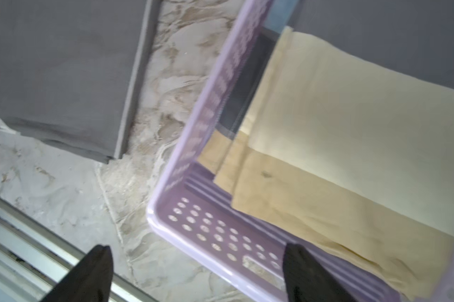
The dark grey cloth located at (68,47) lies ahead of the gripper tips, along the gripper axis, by 251 mm.
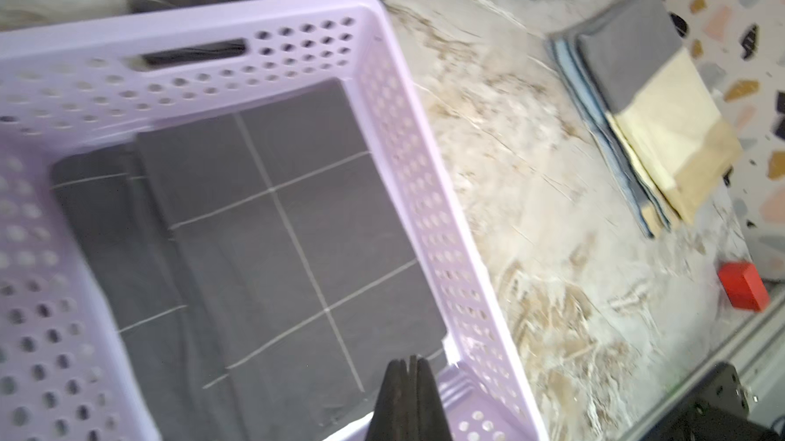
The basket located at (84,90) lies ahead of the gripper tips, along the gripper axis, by 127 mm.
